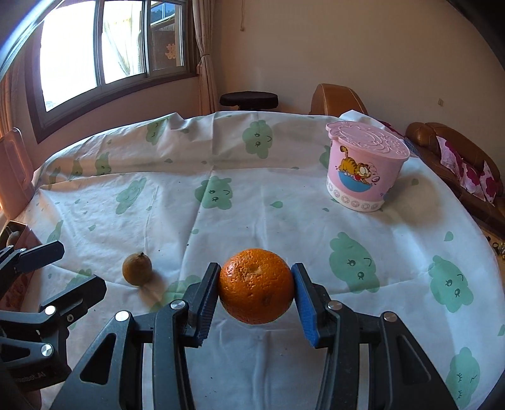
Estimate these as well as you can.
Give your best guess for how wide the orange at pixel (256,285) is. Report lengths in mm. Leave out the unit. 41
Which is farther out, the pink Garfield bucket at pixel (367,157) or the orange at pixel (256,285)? pink Garfield bucket
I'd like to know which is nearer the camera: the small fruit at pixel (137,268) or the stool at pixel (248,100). small fruit
